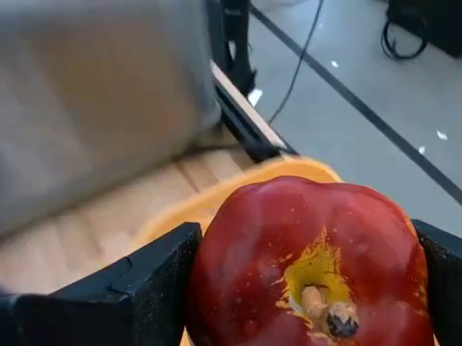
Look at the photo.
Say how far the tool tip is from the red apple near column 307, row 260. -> 3.4 centimetres, roughly.
